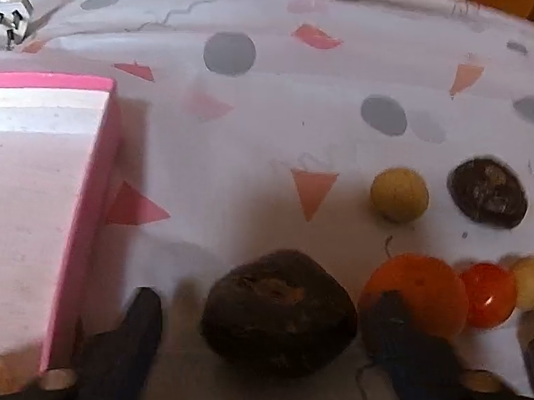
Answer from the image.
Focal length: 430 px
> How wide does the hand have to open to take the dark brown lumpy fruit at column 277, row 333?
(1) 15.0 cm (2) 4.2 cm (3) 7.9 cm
(2)
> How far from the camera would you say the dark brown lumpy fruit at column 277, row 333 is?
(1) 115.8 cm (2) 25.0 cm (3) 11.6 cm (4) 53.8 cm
(3)
